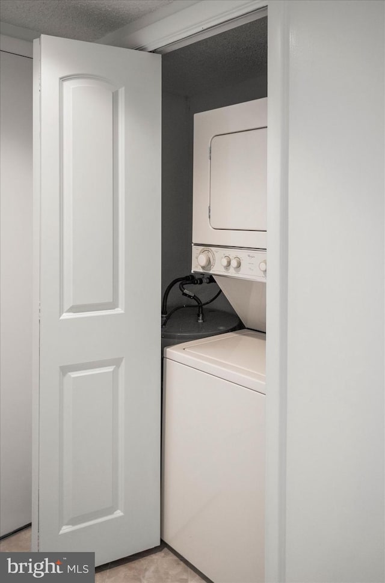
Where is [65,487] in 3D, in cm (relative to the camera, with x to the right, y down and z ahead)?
(-50, 77, 205)

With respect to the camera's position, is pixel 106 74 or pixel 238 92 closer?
pixel 106 74

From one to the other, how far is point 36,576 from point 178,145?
7.30 ft

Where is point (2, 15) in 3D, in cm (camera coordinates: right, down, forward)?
(-76, -111, 208)

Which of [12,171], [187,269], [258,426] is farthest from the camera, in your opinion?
[187,269]

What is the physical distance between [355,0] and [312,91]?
239mm

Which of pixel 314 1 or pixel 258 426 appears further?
pixel 258 426

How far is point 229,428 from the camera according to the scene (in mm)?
1938

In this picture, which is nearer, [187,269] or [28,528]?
[28,528]

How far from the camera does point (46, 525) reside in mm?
2008

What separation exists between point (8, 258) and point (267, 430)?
1410 mm

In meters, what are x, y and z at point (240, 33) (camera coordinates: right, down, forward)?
(0.19, -1.03, 2.07)

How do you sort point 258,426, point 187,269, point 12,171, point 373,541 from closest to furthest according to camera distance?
point 373,541
point 258,426
point 12,171
point 187,269

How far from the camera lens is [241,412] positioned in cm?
188

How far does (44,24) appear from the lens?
2156 mm

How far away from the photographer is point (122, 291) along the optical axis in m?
2.09

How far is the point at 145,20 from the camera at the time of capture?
202cm

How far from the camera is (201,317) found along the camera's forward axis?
8.61 ft

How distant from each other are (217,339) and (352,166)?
1190 millimetres

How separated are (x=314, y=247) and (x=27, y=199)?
145 centimetres

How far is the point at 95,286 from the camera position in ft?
6.64

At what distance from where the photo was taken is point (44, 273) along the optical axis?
1910mm

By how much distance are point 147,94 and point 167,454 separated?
4.97 ft
